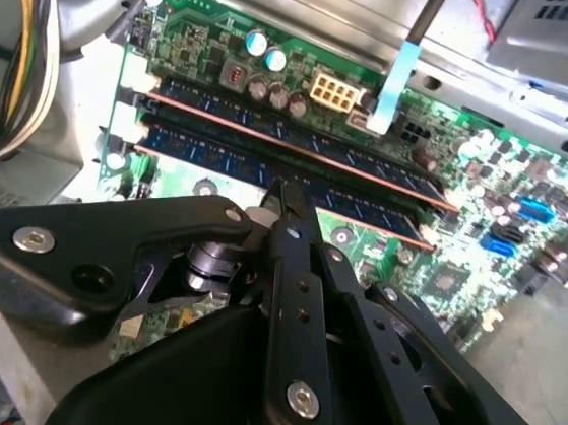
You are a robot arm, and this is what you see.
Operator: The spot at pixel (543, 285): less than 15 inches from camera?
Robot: yes
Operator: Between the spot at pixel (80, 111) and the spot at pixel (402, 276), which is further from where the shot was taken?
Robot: the spot at pixel (402, 276)
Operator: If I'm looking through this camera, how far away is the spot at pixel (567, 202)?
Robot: 8.4 inches
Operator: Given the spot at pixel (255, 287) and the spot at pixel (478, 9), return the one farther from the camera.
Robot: the spot at pixel (478, 9)
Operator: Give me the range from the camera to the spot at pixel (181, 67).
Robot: 6.6 inches
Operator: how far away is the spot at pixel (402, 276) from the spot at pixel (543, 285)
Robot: 3.2 inches
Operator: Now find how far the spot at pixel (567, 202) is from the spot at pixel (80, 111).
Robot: 9.8 inches
